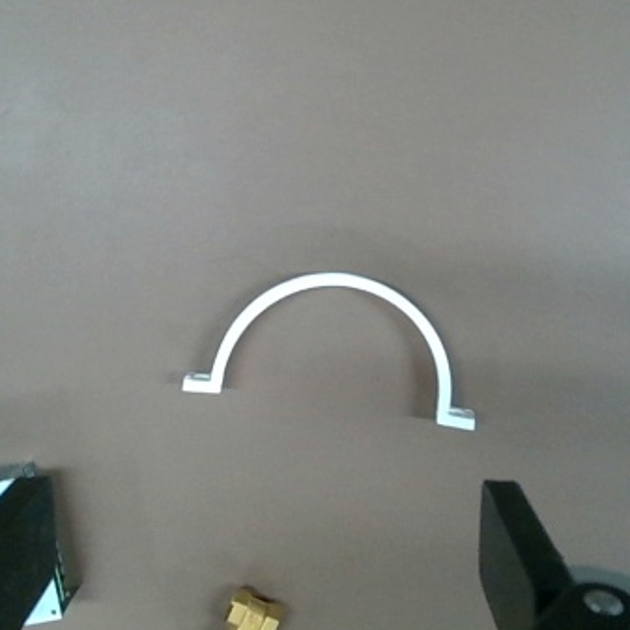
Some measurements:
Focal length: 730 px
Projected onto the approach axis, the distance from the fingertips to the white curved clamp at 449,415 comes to 0.32 m.
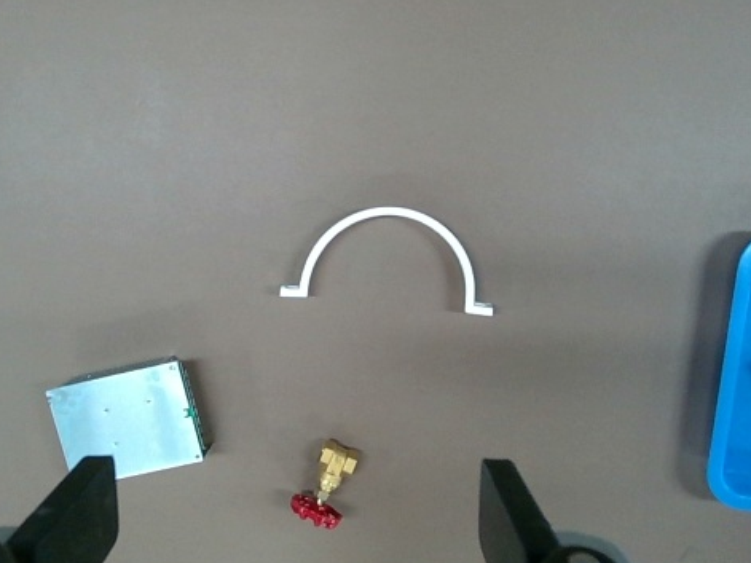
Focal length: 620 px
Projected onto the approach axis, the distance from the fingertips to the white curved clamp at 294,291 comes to 0.41 m.
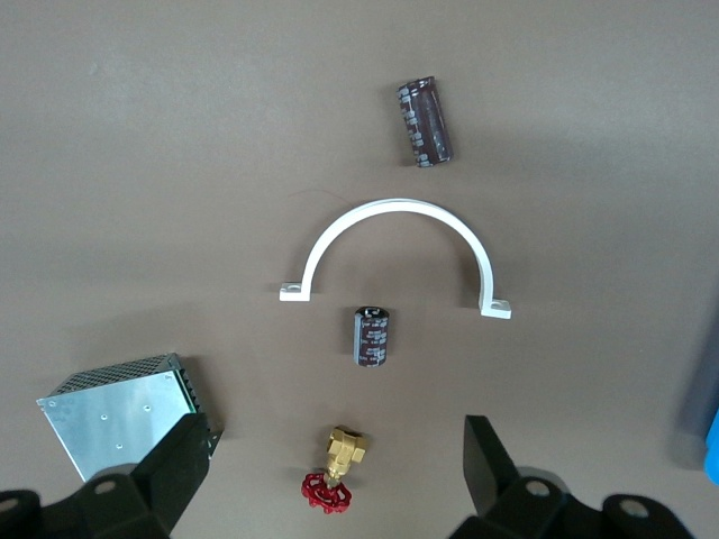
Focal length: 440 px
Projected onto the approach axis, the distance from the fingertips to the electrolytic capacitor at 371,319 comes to 0.21 m.
